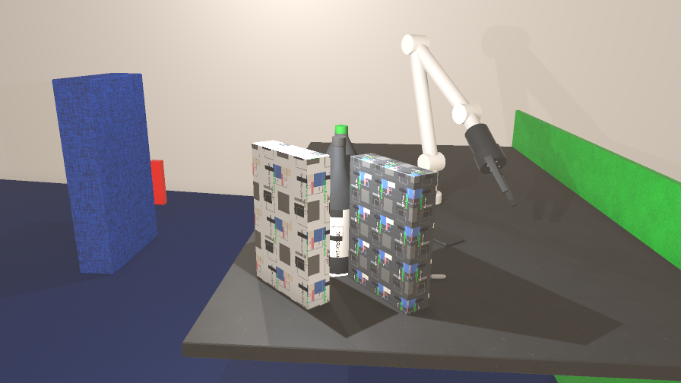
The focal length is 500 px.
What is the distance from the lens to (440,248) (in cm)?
125.2

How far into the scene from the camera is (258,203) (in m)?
1.031

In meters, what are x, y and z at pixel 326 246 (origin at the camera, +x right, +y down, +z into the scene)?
(-0.027, 0.105, 0.949)

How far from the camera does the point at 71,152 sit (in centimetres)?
249.2

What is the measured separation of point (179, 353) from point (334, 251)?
1224 millimetres

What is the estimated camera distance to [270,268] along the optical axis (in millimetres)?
1038

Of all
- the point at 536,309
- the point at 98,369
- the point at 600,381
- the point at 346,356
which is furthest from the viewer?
the point at 98,369

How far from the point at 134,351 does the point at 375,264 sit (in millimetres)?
1443

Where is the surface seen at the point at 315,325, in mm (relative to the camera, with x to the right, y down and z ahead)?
(-45, 243, 904)

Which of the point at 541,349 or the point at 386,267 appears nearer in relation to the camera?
the point at 541,349

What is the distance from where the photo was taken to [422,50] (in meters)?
1.541

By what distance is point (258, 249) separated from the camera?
1066 millimetres

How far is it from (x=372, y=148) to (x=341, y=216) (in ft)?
4.648

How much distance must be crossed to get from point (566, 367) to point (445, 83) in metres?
0.928

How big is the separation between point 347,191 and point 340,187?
0.017m

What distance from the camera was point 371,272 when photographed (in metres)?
1.020

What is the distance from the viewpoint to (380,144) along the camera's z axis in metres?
2.548

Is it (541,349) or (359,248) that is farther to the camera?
(359,248)

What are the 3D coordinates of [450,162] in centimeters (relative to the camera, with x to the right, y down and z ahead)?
(48.1, -12.8, 218.4)

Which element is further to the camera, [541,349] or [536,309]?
[536,309]

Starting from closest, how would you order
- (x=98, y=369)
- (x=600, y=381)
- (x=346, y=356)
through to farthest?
(x=346, y=356) < (x=600, y=381) < (x=98, y=369)

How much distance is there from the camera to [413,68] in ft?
5.119

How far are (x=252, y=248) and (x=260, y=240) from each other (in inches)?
7.78
